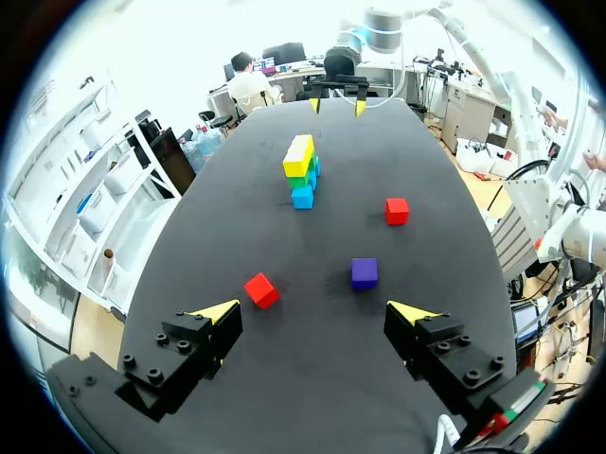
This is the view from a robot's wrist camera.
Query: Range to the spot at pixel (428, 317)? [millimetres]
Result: Approximately 72 millimetres.
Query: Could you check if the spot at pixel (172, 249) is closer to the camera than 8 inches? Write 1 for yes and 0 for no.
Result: 0
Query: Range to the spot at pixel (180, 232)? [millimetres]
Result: Approximately 362 millimetres.
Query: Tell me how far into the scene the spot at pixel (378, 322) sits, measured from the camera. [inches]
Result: Approximately 8.6 inches.
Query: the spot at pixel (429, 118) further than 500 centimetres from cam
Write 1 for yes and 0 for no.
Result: 0
